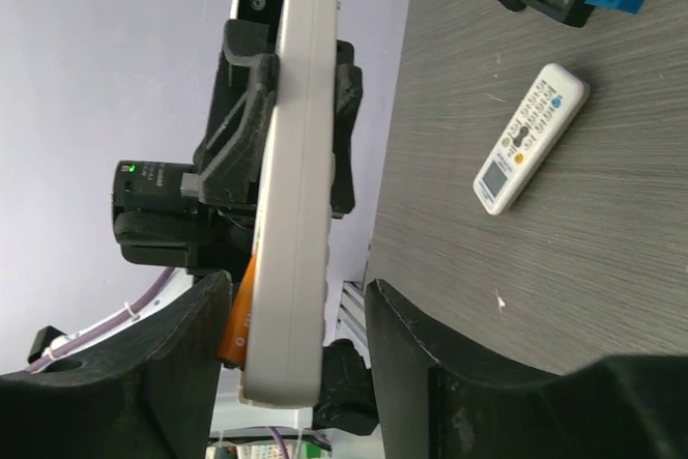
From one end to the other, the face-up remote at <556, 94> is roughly 5.1 in.
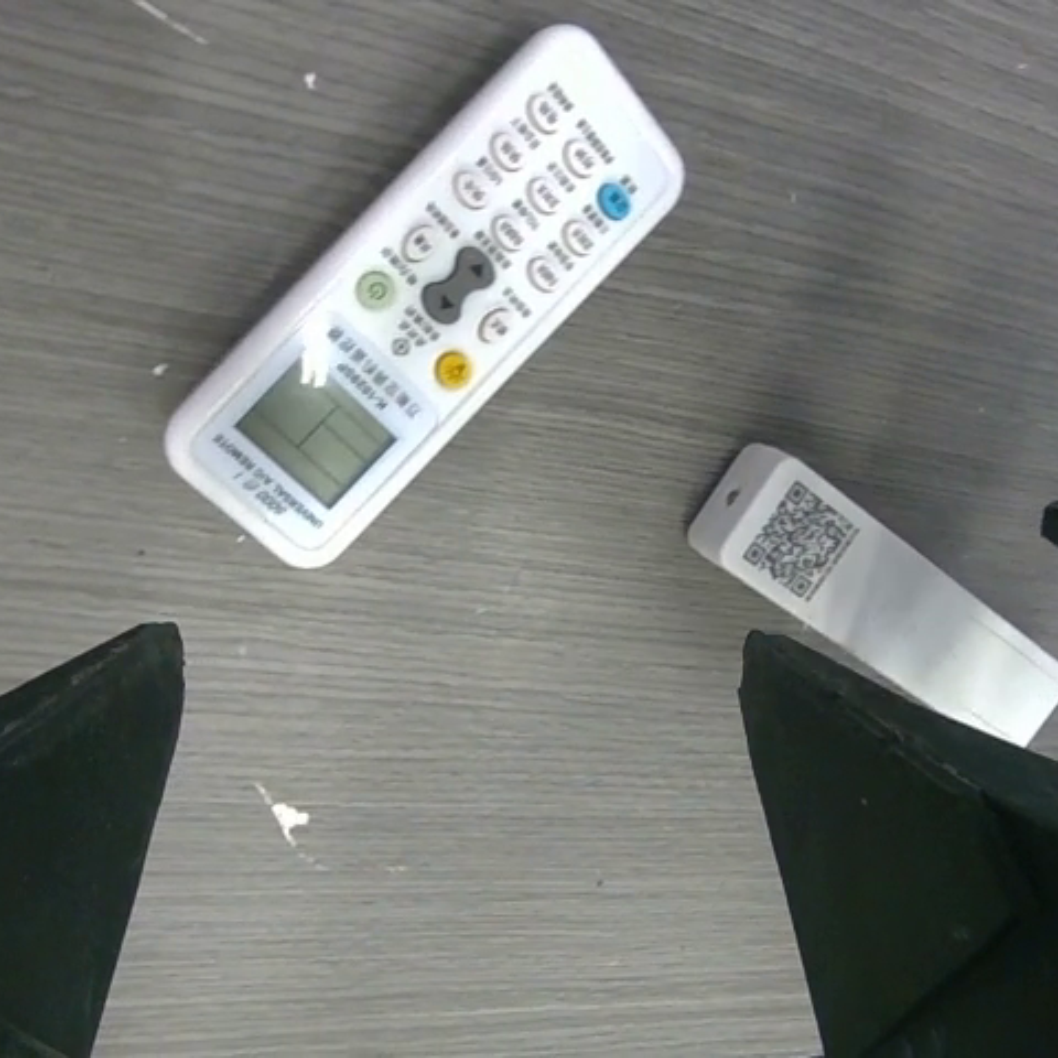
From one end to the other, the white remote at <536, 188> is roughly 5.1 in.
